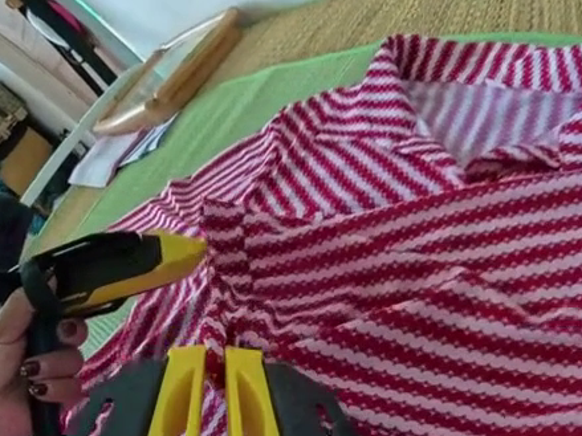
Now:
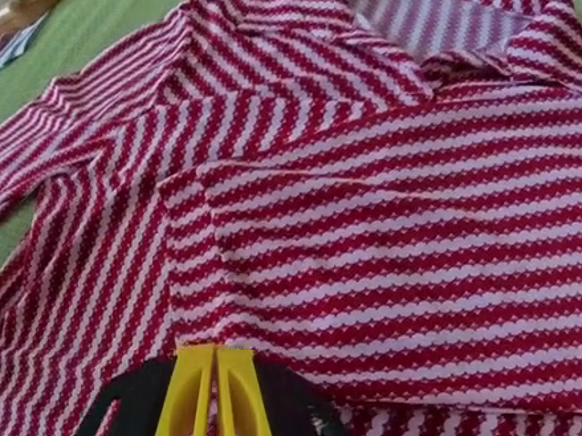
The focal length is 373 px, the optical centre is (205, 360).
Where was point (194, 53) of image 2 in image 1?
[277, 167]
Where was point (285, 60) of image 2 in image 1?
[350, 172]
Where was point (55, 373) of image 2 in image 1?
out of view
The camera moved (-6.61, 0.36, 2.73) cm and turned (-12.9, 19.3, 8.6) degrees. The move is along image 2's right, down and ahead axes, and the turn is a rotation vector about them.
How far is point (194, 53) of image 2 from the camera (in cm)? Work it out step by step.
In image 1: (277, 167)
Lens distortion: too large to triangulate
Depth by eye ≈ 28.9 cm
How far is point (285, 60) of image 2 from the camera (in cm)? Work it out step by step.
In image 1: (350, 172)
Lens distortion: too large to triangulate
Depth by eye ≈ 25.2 cm
